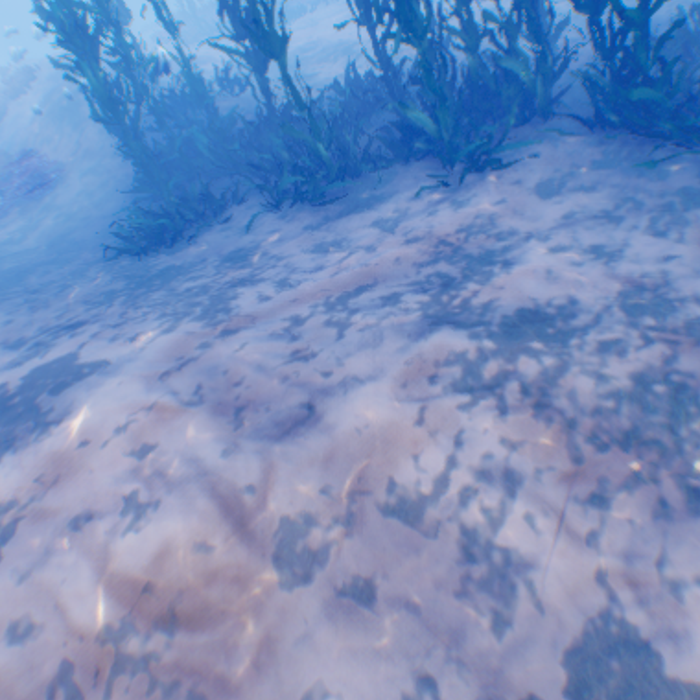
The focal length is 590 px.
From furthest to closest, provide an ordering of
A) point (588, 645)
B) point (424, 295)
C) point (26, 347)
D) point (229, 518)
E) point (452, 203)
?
point (452, 203)
point (26, 347)
point (424, 295)
point (229, 518)
point (588, 645)

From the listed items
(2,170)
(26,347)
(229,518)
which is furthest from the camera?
(2,170)

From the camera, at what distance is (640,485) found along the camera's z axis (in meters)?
4.23

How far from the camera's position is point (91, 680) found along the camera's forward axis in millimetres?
4072

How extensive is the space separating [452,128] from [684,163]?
3225 millimetres

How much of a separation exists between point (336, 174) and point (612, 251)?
16.0 feet

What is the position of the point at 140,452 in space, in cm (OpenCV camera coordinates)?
(-161, 74, 474)

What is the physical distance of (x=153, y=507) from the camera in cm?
450

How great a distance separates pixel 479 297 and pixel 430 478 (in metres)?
2.07

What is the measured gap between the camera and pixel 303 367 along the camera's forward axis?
512cm

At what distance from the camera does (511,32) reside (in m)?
7.61

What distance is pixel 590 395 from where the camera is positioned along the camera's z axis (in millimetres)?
4618

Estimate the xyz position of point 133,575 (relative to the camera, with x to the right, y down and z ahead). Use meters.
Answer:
(-1.46, 1.47, 4.30)

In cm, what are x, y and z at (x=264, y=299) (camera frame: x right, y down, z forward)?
(-97, -62, 667)

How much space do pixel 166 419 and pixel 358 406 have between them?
1537mm

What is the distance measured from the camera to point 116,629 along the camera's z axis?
416 cm

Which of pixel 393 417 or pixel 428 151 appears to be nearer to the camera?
pixel 393 417

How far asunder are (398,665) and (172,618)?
1.47m

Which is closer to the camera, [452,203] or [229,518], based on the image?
[229,518]

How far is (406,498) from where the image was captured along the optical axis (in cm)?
438

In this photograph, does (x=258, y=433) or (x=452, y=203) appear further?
(x=452, y=203)

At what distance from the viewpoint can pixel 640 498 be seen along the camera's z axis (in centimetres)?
418

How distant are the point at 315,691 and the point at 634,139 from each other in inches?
283
